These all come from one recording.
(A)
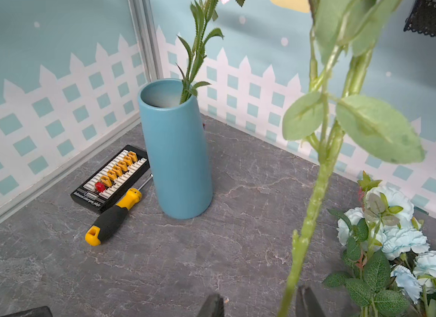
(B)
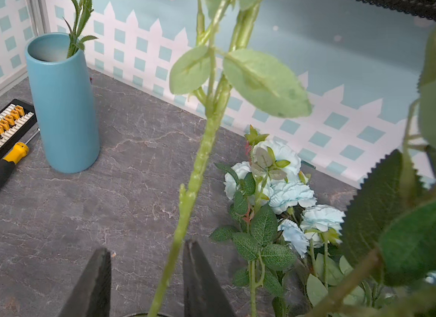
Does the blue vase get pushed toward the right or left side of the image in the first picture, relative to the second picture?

Right.

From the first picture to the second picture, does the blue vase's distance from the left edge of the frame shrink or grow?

Shrink.

